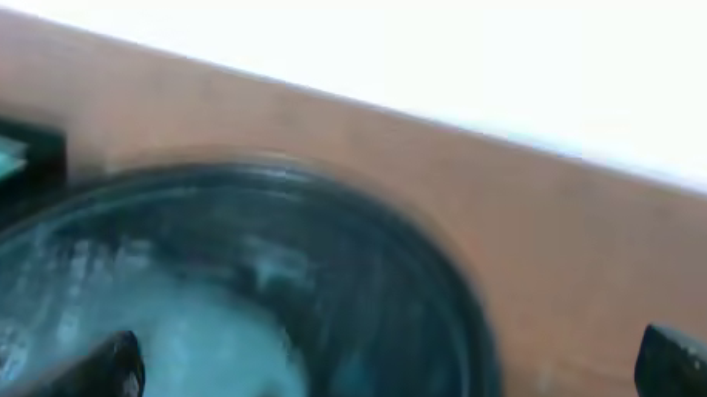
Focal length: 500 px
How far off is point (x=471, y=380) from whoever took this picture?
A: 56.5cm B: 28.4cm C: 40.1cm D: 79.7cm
B
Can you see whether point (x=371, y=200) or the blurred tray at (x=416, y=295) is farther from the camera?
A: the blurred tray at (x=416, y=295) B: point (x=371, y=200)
B
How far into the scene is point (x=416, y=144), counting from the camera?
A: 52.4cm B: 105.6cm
A
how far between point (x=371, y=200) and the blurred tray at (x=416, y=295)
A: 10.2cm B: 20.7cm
A
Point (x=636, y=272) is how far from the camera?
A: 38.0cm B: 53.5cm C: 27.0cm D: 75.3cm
A
